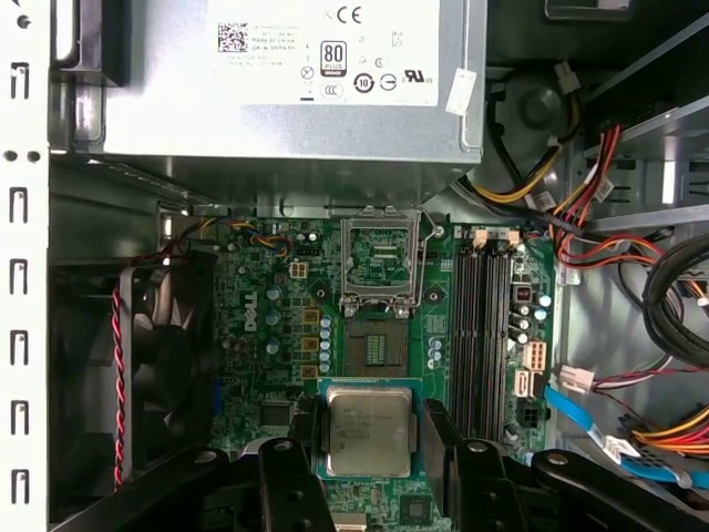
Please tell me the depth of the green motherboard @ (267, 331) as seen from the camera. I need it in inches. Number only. 11.5
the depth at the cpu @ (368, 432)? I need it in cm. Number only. 15.7
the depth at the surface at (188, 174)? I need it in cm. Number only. 18.7
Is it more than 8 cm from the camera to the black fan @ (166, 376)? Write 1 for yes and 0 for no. 1
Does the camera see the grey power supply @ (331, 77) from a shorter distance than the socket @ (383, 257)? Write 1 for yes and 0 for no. 1
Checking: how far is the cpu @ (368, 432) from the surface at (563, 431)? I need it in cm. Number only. 21.2
